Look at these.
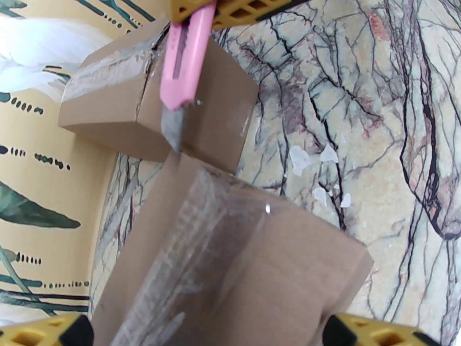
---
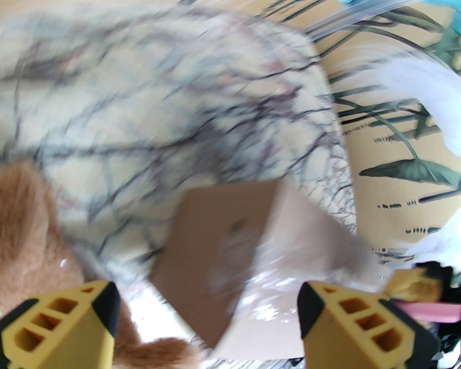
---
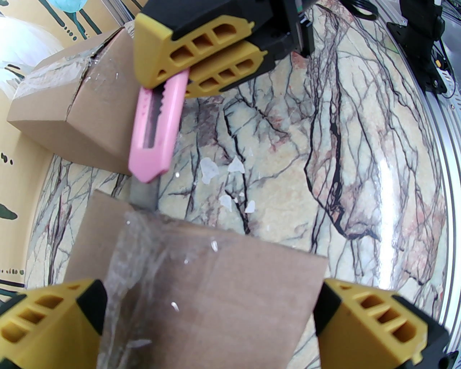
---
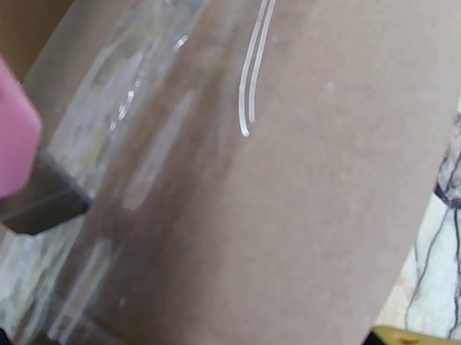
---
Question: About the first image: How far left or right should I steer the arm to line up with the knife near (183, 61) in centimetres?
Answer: left 0.4

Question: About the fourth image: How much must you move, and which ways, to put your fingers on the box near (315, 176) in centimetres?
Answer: right 3.4 / up 4.2 / forward 0.9

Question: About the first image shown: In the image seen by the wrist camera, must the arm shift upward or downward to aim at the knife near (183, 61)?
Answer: up

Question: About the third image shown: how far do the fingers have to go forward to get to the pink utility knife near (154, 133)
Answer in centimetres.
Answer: 5.7

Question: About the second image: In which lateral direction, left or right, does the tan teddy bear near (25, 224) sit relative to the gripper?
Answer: left

